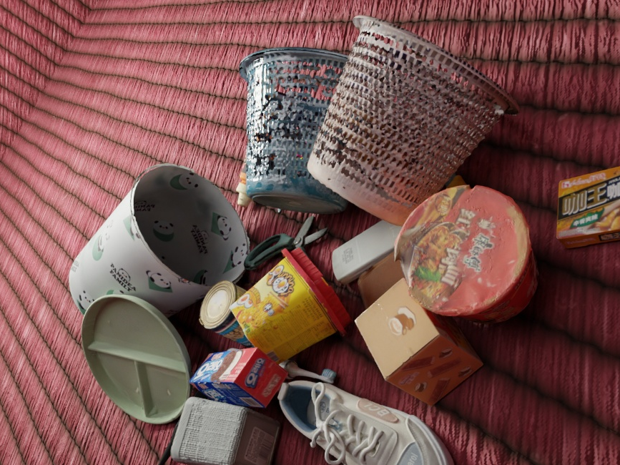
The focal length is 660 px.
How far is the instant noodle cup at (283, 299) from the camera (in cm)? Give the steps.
Opposite edges: (282, 249), (344, 333)
Real size parallel to the image plane ≈ 13.8 cm
Apparent size = √((344 - 282)² + (333 - 249)²) = 104 px
Distance = focal length · real size / apparent size = 660 · 13.8 / 104 = 87.6 cm
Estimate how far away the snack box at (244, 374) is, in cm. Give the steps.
Opposite edges: (190, 378), (286, 378)
Real size parallel to the image plane ≈ 13.0 cm
Apparent size = 286 - 190 = 96 px
Distance = focal length · real size / apparent size = 660 · 13.0 / 96 = 89.4 cm
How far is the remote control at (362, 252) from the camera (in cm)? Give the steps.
Opposite edges: (333, 272), (400, 227)
Real size parallel to the image plane ≈ 11.0 cm
Apparent size = √((400 - 333)² + (272 - 227)²) = 81 px
Distance = focal length · real size / apparent size = 660 · 11.0 / 81 = 89.6 cm
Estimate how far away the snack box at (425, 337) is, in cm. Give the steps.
Opposite edges: (375, 300), (452, 390)
Real size parallel to the image plane ≈ 13.1 cm
Apparent size = √((452 - 375)² + (390 - 300)²) = 118 px
Distance = focal length · real size / apparent size = 660 · 13.1 / 118 = 73.3 cm
